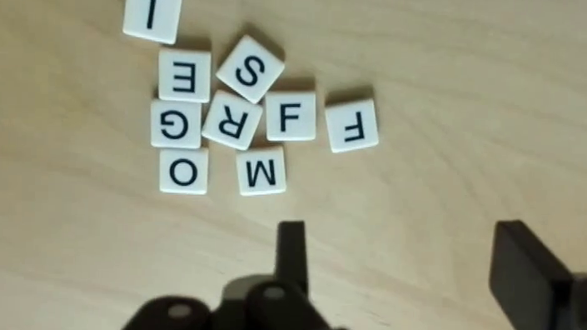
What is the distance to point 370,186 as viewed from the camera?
0.247 meters

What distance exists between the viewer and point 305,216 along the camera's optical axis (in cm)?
25.1

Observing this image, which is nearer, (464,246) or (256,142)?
(256,142)

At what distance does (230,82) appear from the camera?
22.3 cm

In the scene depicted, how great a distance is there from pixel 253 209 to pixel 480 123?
0.314 feet

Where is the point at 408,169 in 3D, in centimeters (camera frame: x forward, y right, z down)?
(24.5, 4.6, 0.2)

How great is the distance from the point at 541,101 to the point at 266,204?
4.50 inches

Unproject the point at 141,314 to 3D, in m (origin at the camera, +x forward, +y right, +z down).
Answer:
(0.116, -0.029, 0.029)

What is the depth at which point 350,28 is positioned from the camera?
22.2cm

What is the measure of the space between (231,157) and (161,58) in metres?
0.046

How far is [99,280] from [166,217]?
42 millimetres

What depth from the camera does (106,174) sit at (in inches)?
9.37

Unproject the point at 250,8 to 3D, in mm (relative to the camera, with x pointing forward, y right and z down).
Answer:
(217, -15, -55)

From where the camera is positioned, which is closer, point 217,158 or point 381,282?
point 217,158

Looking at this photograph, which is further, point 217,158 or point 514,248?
point 217,158

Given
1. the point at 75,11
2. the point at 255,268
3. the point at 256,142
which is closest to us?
the point at 75,11

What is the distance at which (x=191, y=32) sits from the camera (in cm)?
21.9

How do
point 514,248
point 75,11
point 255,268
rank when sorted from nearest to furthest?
1. point 514,248
2. point 75,11
3. point 255,268

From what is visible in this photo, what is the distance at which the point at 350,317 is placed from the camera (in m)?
0.271

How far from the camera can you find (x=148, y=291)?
25.9 centimetres

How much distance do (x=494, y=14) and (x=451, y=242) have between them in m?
0.095

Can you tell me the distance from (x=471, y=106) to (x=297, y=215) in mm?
81

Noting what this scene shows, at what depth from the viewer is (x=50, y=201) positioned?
0.790ft
